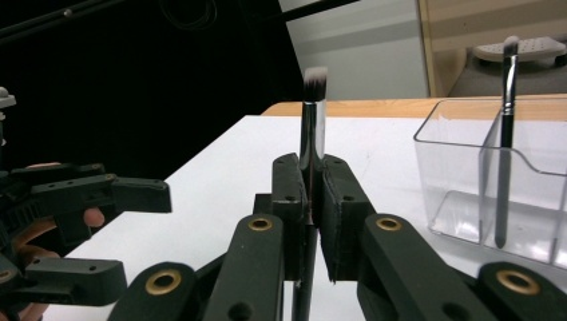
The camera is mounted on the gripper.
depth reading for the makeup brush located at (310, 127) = 91mm.
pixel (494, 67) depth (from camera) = 1614mm.
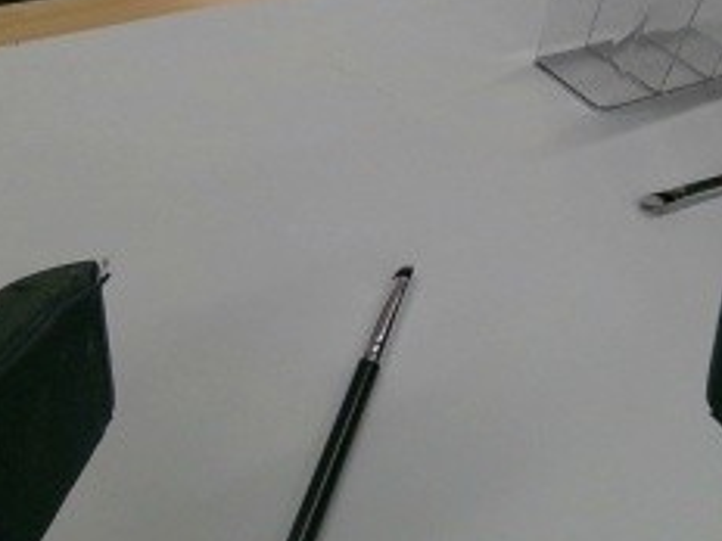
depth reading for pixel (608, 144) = 338mm.
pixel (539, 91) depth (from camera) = 367mm.
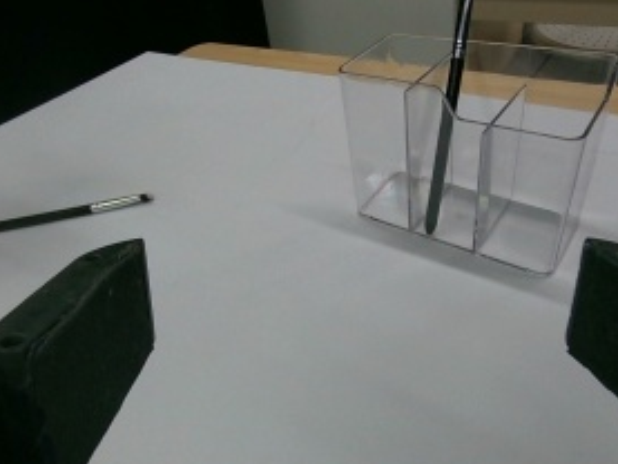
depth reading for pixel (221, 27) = 1595mm.
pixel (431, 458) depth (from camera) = 196mm.
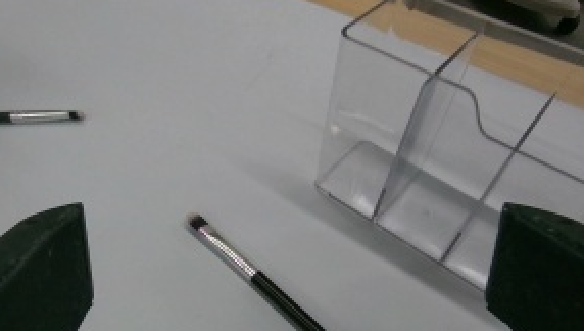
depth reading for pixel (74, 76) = 328mm.
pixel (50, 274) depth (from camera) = 71mm.
